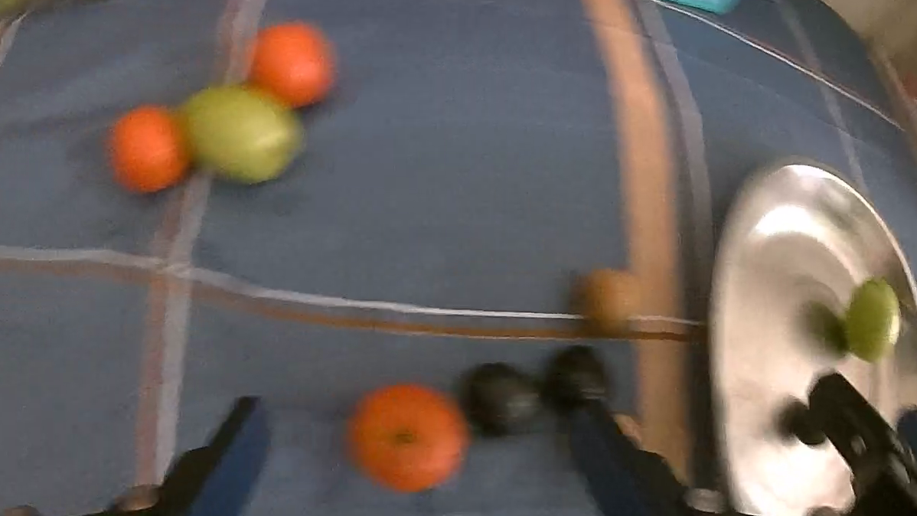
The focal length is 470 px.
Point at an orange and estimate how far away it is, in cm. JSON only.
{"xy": [406, 432], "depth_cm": 14.2}
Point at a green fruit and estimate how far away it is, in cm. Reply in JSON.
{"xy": [245, 135], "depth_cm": 16.7}
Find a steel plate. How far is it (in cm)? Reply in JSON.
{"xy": [801, 238], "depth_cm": 21.0}
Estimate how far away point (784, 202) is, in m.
0.20
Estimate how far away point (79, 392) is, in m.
0.15
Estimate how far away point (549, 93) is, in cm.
21.4
